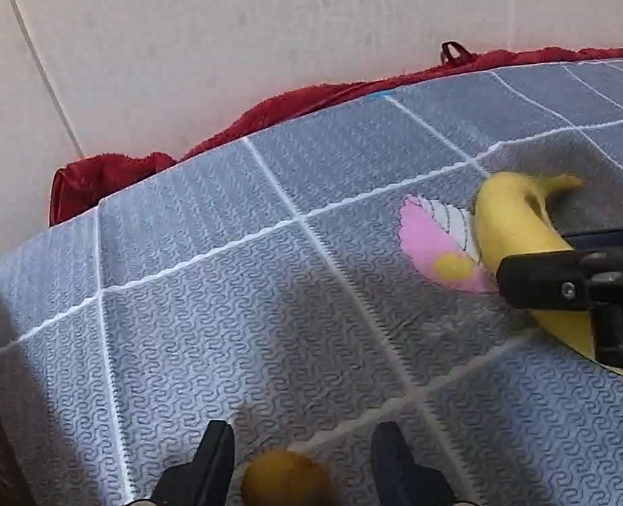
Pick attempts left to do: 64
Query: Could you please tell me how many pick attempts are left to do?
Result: There are 64 pick attempts left to do.
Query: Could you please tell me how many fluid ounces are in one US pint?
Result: There are 16 US fluid ounces in one US pint.
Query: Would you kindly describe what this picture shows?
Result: A blue-grey surface with white grid lines holds a banana by a black gripper, a pink leaf-shaped patch and a round brownish-yellow object, with red fabric along the far edge and a pale wall behind.
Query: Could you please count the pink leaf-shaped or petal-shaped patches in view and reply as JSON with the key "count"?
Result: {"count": 1}
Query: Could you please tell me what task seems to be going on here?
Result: A black gripper at the right seems to be grasping or handling a banana.
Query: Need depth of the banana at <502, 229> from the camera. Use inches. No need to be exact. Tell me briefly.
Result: I'd say 6in.
